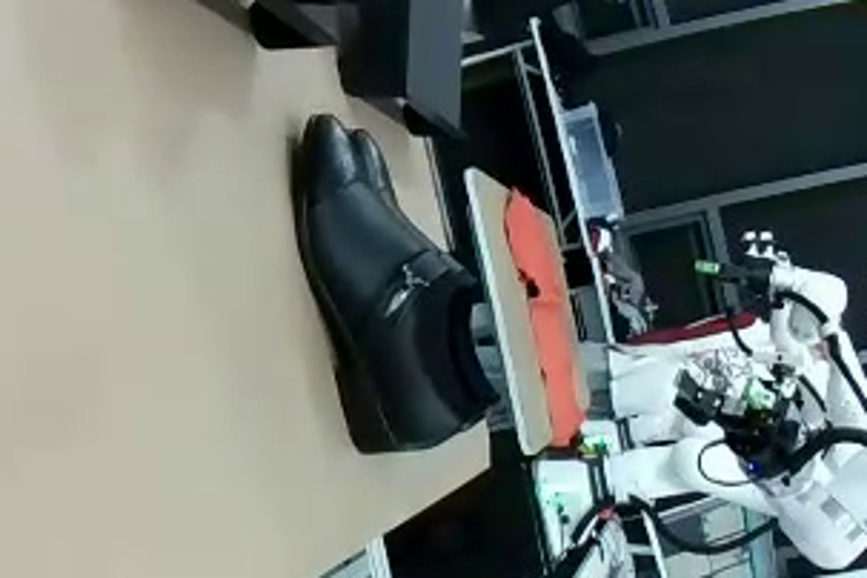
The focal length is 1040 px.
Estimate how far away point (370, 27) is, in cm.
94.7
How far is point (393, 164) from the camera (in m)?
1.04
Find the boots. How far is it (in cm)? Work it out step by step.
Location: (387, 287)
Endpoints: (317, 297), (452, 260)
Size in pixels = √((452 − 317)² + (297 − 260)²) = 140 px
Physical size ≈ 10.7 cm
Depth = focal length × physical size / size in pixels = 1040 × 10.7 / 140 = 79.5 cm
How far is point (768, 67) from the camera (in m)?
4.59
